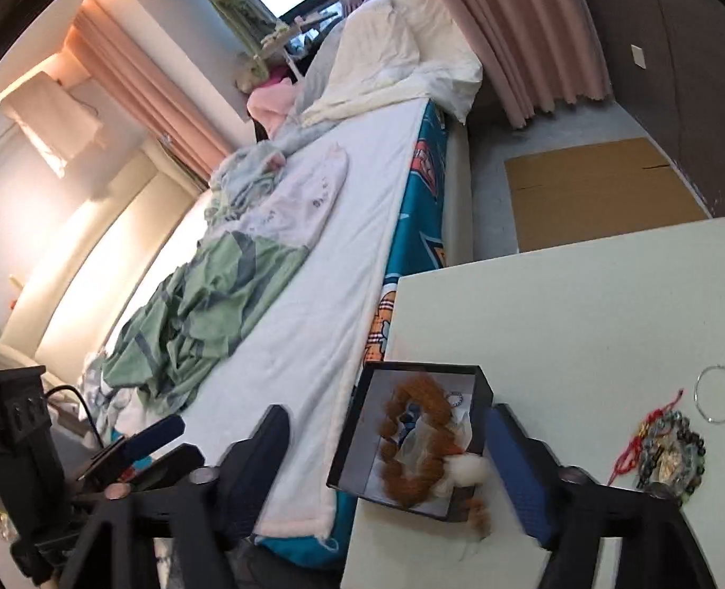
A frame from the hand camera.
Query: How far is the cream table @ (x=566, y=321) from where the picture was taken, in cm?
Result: 26.2 cm
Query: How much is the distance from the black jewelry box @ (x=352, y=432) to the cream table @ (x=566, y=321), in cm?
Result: 22.2 cm
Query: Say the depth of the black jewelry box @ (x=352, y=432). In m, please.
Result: 0.259 m
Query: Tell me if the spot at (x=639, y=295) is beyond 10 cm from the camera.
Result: yes
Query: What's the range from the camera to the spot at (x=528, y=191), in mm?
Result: 1048 mm
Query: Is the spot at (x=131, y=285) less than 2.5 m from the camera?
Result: yes
